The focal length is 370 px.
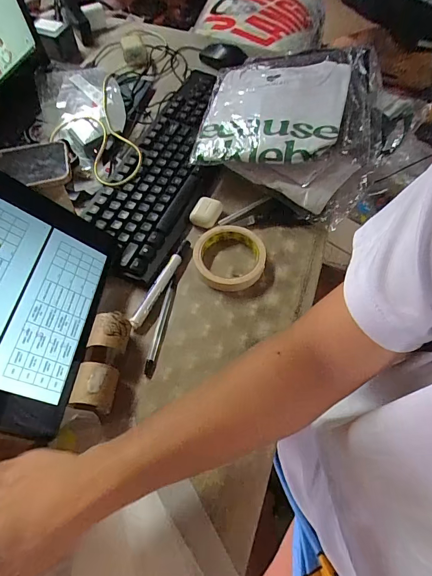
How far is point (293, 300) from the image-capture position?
0.468 metres

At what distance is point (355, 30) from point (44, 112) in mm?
1926

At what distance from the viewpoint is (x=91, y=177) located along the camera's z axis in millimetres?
556

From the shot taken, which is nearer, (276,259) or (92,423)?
(92,423)

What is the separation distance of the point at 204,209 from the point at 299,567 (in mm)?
523

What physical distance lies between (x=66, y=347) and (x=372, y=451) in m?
0.302

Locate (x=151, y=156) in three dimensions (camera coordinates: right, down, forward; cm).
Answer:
(-9.9, -20.4, 56.3)

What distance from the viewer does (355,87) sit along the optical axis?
557 mm

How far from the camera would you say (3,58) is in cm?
62.6

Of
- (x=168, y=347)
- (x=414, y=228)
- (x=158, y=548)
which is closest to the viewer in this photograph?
(x=414, y=228)

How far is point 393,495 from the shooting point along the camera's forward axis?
0.292 meters

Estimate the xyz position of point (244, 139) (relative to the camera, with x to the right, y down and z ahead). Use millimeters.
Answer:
(40, -213, 523)

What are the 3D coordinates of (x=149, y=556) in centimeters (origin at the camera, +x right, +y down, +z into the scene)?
(-5.9, 23.9, 32.5)

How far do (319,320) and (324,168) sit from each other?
0.288 metres

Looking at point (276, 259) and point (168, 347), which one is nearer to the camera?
point (168, 347)

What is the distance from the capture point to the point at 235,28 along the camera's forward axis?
91.1 centimetres

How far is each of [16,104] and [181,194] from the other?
1.220ft

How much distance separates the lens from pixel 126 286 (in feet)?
1.595

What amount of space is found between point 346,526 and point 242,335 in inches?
8.86

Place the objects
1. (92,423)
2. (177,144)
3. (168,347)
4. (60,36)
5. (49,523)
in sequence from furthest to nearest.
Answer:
(60,36) → (177,144) → (168,347) → (92,423) → (49,523)

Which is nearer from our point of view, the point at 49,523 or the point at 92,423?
the point at 49,523

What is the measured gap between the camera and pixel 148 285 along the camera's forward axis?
0.477 m

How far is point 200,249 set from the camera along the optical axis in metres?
0.490
